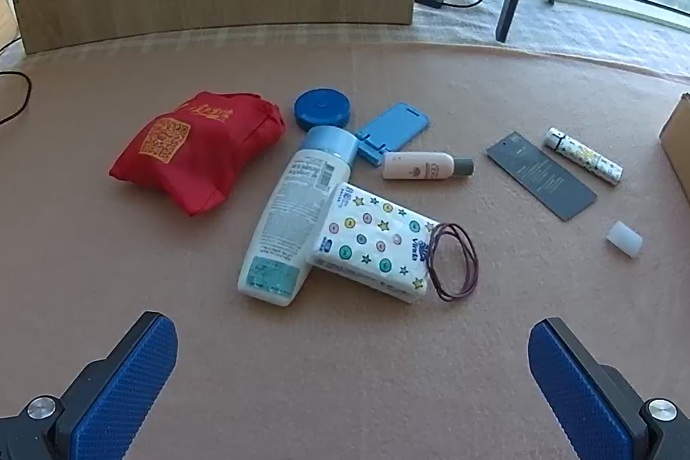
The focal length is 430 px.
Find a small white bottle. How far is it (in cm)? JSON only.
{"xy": [424, 166], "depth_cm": 32.2}
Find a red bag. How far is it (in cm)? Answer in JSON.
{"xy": [196, 149], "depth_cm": 29.3}
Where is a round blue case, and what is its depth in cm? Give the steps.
Position in the image: (322, 107)
Edges: (293, 111), (349, 105)
Apparent span = √((349 − 293)² + (111 − 105)²) = 56 px
Real span ≈ 5.0 cm
Distance from the camera = focal length × real span / apparent span = 430 × 5.0 / 56 = 38.4 cm
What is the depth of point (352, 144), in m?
0.325
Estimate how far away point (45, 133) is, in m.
0.361
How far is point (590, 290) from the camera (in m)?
0.274
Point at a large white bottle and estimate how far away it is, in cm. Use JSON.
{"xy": [293, 221], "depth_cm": 27.5}
